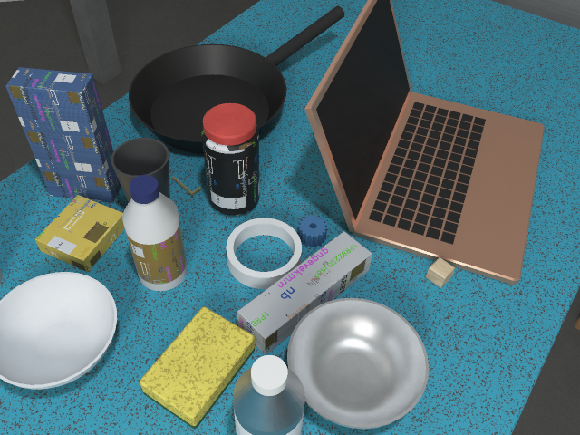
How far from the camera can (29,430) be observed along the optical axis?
1.949ft

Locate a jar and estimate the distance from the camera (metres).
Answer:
(231, 158), 0.703 metres

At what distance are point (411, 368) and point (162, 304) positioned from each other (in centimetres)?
29.4

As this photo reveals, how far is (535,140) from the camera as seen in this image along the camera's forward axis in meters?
0.889

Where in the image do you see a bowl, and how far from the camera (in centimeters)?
(49, 330), 66.5 centimeters

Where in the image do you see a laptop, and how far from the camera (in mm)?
[422, 159], 854 mm

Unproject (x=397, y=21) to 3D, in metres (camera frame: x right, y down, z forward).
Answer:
(0.202, -0.369, 1.115)

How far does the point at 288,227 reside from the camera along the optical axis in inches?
29.46

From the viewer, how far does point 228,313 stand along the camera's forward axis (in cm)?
69.2

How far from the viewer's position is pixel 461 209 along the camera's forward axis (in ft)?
2.600

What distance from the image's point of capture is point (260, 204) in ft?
2.641

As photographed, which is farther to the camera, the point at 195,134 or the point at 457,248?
the point at 195,134

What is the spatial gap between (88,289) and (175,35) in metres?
2.203

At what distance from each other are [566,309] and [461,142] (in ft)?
0.941

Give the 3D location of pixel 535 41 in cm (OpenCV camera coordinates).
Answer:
(44.4, -32.0, 108.3)

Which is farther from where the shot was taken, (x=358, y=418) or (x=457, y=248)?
(x=457, y=248)

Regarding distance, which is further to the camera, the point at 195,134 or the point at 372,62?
the point at 195,134

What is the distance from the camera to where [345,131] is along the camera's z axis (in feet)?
2.387

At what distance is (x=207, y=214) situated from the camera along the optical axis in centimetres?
79.1

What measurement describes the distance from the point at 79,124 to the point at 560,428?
1.428 metres
